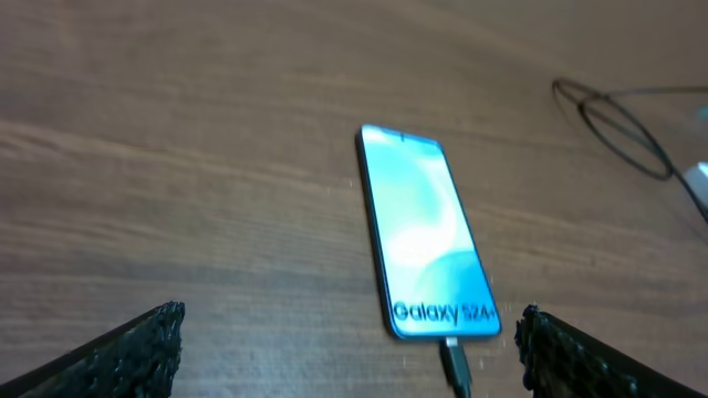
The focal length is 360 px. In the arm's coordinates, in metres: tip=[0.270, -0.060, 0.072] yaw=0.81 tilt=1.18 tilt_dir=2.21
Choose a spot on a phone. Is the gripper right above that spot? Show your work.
Phone: at (438, 305)
Spot straight below the gripper: (276, 390)
Gap right in the image ≈ 0.085 m
Gap up in the image ≈ 0.050 m
Image right, in the arm's axes = (cos(yaw), sin(yaw)) = (cos(0.81), sin(0.81)) = (0.689, 0.724)
Image up, in the arm's axes = (-sin(yaw), cos(yaw)) = (-0.724, 0.689)
Move = gap right · image right + gap up · image up = 0.085 · (0.689, 0.724) + 0.050 · (-0.724, 0.689) = (0.022, 0.096) m
Goal = tip + move = (0.270, -0.060) + (0.022, 0.096) = (0.292, 0.036) m
Length of the move = √(0.022² + 0.096²) = 0.098 m
Lined up (within 0.02 m)? 0.098 ≥ 0.02, so no
